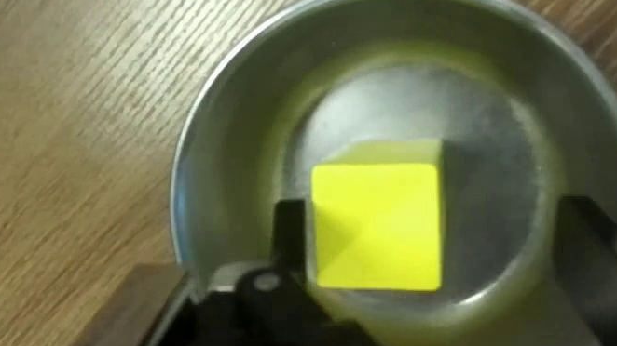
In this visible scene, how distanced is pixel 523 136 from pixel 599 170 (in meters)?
0.030

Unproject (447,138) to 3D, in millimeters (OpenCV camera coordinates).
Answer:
(44, -11, 214)

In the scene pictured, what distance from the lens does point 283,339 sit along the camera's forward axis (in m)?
0.101

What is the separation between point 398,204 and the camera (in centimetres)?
15.7

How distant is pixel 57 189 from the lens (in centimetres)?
25.3

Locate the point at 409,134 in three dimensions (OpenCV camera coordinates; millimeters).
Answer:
(32, -12, 217)

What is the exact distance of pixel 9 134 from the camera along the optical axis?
0.832 ft

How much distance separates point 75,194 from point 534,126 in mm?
162

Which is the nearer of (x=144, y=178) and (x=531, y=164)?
(x=531, y=164)

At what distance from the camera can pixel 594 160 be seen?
0.186m

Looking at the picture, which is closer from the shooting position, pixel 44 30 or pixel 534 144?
pixel 534 144

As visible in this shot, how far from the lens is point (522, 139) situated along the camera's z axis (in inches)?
8.23

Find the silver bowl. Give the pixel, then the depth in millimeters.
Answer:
[227,135], 204 millimeters

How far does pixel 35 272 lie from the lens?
0.855 ft

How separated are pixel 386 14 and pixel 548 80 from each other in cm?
4.8

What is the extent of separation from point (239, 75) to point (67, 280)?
0.122 m

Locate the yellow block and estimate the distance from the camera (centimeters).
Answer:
[378, 227], 15.9 centimeters

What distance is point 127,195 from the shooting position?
0.810 feet

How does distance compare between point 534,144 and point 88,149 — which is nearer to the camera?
point 534,144
